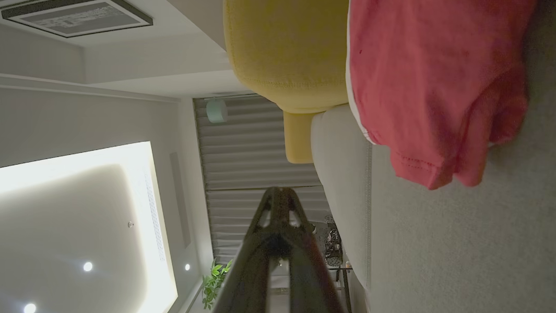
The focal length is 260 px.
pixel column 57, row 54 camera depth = 1.852m
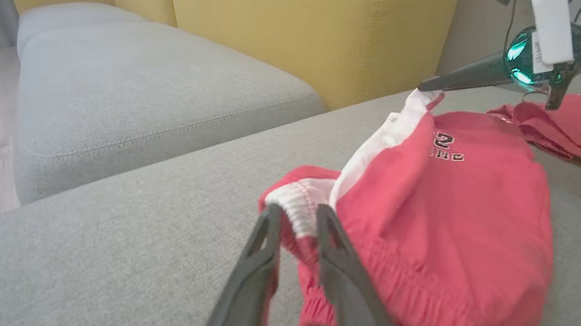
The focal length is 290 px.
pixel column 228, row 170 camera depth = 0.288m
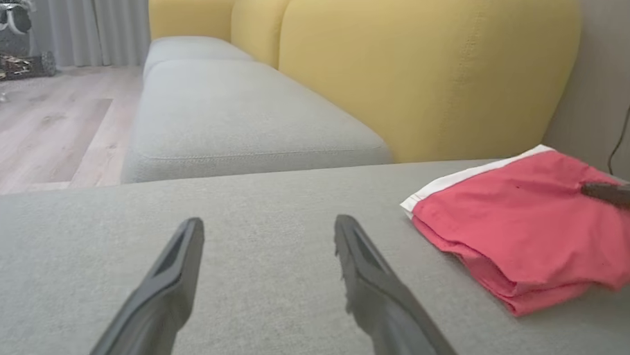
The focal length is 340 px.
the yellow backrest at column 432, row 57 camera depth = 0.719m
